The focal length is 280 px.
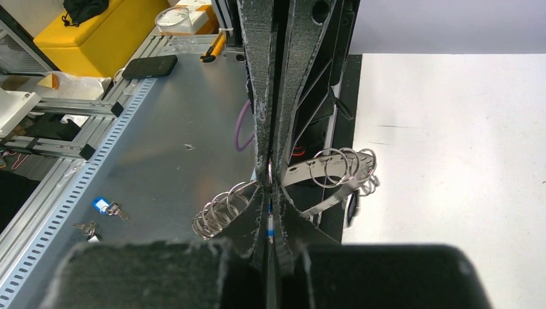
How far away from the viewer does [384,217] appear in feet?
1.35

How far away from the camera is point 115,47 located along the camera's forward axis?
2.08m

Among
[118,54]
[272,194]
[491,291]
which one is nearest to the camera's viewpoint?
[272,194]

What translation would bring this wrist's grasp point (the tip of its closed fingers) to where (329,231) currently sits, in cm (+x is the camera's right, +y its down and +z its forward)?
(8.6, 9.5, 27.0)

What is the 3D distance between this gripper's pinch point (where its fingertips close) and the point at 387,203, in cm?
33.0

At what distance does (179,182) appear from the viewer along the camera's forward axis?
20.34 inches

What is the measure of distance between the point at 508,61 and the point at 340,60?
565 millimetres

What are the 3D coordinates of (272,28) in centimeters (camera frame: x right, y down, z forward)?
(0.0, -6.1, 13.1)

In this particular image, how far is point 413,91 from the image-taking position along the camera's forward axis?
538 mm

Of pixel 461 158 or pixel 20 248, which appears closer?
pixel 461 158

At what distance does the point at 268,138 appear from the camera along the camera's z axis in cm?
14.0

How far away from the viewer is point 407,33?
1.990ft

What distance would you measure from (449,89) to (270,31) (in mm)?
521

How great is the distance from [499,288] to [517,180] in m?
0.17

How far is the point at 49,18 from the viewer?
200.8 cm

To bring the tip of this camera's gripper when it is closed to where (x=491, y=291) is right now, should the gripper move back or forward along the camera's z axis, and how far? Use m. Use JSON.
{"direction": "forward", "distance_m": 0.190}

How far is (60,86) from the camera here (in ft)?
7.02

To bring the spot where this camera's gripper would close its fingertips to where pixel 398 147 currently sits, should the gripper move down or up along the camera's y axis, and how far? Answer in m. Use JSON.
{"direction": "up", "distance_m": 0.034}

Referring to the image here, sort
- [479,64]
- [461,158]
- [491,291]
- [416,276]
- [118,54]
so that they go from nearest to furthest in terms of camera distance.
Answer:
[416,276]
[491,291]
[461,158]
[479,64]
[118,54]

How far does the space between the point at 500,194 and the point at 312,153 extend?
28.6cm

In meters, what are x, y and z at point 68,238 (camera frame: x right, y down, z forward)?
(-0.370, 0.147, 0.496)

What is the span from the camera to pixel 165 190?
51.3 cm

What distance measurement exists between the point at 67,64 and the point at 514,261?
102.36 inches

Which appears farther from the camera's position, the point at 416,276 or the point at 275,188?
the point at 275,188

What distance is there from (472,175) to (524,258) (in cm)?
12.5

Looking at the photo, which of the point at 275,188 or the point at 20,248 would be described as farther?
the point at 20,248

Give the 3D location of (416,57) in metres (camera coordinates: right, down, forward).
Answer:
(0.305, -0.211, 0.586)
